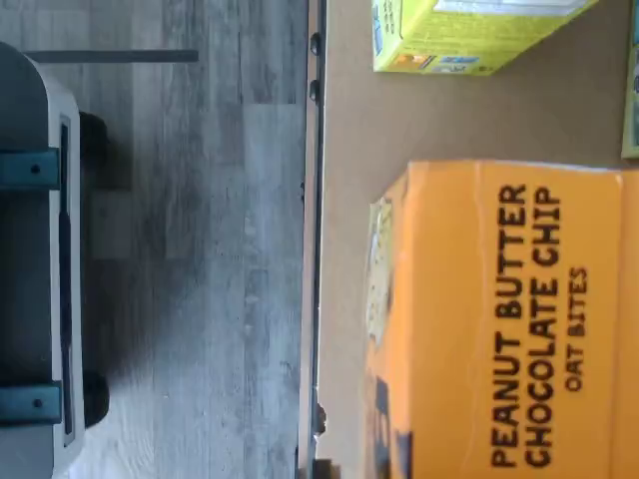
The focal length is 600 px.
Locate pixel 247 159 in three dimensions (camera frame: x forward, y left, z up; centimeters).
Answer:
(95.3, 12.8, 14.4)

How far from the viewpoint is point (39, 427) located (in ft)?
2.053

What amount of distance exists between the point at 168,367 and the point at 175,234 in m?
0.212

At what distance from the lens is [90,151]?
0.826m

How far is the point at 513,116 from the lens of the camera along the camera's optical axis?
0.249 meters

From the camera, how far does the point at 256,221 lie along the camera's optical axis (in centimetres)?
95.5

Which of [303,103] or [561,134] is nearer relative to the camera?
[561,134]

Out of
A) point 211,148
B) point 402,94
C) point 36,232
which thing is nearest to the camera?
point 402,94

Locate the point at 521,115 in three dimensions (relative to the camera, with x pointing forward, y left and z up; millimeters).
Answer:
(249, -80, 56)

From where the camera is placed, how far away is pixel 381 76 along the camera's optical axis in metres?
0.246

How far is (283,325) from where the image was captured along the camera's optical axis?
0.960 meters

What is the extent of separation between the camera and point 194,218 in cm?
95.4

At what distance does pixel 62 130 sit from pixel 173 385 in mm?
458

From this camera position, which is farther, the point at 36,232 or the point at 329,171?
the point at 36,232

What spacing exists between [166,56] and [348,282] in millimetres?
810

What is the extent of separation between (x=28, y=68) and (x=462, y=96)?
53.7cm

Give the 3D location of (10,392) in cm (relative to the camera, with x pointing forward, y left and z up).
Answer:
(60.8, 31.9, -14.3)

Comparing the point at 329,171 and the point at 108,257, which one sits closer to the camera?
the point at 329,171

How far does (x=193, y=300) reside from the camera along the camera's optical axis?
3.137 ft

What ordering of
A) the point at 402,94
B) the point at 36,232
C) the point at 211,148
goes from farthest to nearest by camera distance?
the point at 211,148
the point at 36,232
the point at 402,94

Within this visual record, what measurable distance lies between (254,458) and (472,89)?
2.745 ft

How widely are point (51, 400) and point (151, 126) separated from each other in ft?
1.581

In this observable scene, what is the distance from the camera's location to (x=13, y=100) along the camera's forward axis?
621 mm
